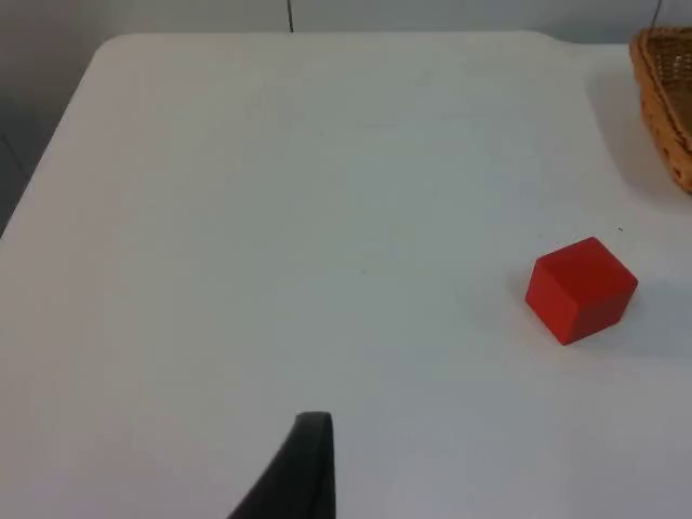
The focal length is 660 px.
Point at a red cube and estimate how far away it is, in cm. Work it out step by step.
Pixel: (580, 292)
Edges: (542, 319), (617, 258)
Span in pixels = sqrt((617 - 542)**2 + (319 - 258)**2) = 97 px
True span ~ 6.5 cm
Distance from the camera = focal length * true span / span in pixels = 660 * 6.5 / 97 = 44.2 cm
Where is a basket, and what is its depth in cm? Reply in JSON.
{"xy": [660, 51], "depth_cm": 61.1}
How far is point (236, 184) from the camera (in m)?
0.585
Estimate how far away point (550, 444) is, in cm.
42.2
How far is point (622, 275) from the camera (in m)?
0.450
